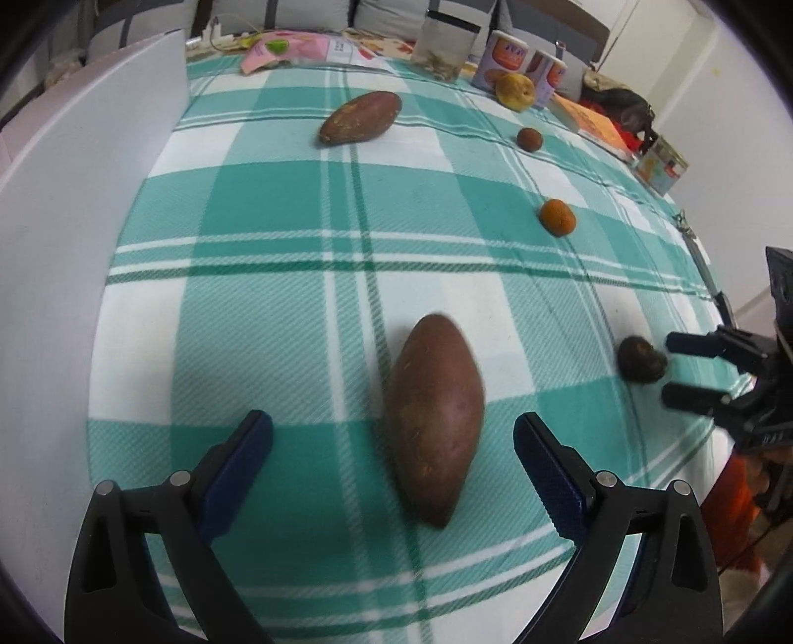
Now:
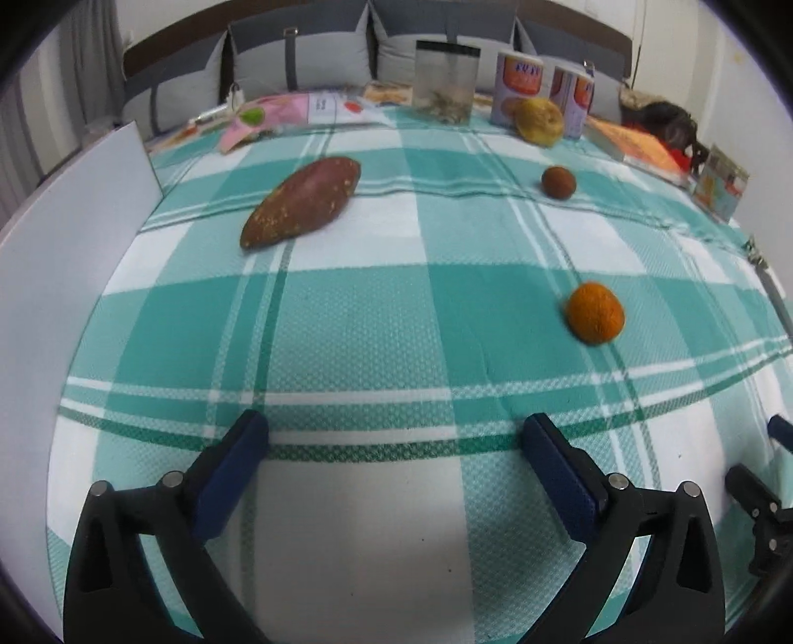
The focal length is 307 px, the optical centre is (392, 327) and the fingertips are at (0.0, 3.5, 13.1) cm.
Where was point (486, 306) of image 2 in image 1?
[494, 202]
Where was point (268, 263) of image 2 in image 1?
[340, 156]
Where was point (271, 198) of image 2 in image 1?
[346, 110]
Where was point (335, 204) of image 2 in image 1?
[387, 125]
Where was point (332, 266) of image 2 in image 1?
[391, 164]
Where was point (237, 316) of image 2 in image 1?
[328, 185]
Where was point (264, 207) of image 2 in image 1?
[341, 115]
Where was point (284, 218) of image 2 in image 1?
[357, 126]
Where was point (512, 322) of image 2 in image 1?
[510, 213]
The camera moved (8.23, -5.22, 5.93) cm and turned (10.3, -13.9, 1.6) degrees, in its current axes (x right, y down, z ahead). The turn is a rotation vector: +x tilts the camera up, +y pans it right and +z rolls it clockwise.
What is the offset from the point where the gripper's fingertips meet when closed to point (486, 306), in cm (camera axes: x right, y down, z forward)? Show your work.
In image 1: (494, 202)
Lens distortion: too large to triangulate
Depth by eye ≈ 14.6 cm
Right of the camera = (x - centre x) * depth / focal length = (486 - 392) * 14.6 / 307 = 4.5 cm
Down from the camera = (y - centre y) * depth / focal length = (306 - 327) * 14.6 / 307 = -1.0 cm
Offset = (right, down, depth) - fingertips = (4.5, -1.0, 14.6) - (0.0, 3.5, 13.1) = (4.5, -4.5, 1.5) cm
Would the fingertips close on that exact spot? no
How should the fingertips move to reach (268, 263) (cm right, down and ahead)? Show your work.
In image 1: (340, 156)
Lens distortion: large, but it has little effect on this depth
Corrected for the turn = (340, 156) rotated by (-10.3, 13.9, -1.6) degrees = (413, 224)
Disparity in x = 413 - 268 = 145 px
Pixels from centre = 413 - 392 = 21 px
Depth = (focal length * move right - pixels from centre * move ahead) / disparity = (307 * 8.23 - 21 * 5.93) / 145 = (2526.61 - 124.53) / 145 = 2402.08 / 145 = 16.6 cm
Right of the camera ≈ -7.2 cm
Down from the camera ≈ -3.8 cm
Offset = (right, down, depth) - fingertips = (-7.2, -3.8, 16.6) - (0.0, 3.5, 13.1) = (-7.2, -7.3, 3.5) cm
Would the fingertips close on that exact spot? no
